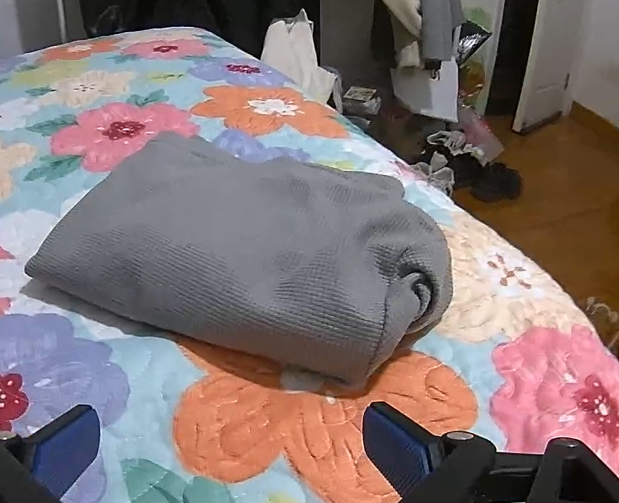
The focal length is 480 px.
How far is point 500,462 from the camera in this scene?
0.087 meters

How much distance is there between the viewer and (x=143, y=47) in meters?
0.774

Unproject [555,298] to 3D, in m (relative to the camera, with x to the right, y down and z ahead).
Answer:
(0.186, 0.030, 0.331)

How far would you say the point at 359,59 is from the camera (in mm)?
1665

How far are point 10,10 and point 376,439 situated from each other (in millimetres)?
1547

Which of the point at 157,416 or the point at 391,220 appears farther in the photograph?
the point at 391,220

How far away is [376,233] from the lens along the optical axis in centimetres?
28.3

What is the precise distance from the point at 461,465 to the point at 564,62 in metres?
2.925

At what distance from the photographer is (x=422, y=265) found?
10.46 inches

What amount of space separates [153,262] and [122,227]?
0.035 m

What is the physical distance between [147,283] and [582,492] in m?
0.238

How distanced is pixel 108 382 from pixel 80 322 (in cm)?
5.5

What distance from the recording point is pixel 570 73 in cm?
248.2

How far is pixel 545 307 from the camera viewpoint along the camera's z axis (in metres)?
0.317

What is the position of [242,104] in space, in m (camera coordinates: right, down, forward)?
(-0.075, -0.175, 0.557)

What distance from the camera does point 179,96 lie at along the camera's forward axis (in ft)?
1.869

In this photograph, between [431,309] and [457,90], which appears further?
[457,90]

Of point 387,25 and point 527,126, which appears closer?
point 387,25

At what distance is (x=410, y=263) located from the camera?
0.872 ft

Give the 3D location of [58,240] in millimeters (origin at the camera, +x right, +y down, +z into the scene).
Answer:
(-159, -10, 283)

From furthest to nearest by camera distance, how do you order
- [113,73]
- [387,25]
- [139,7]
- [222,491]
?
[387,25]
[139,7]
[113,73]
[222,491]

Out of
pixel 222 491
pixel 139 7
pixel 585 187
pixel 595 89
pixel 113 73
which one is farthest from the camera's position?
pixel 595 89

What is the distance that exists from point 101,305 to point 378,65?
5.293 feet
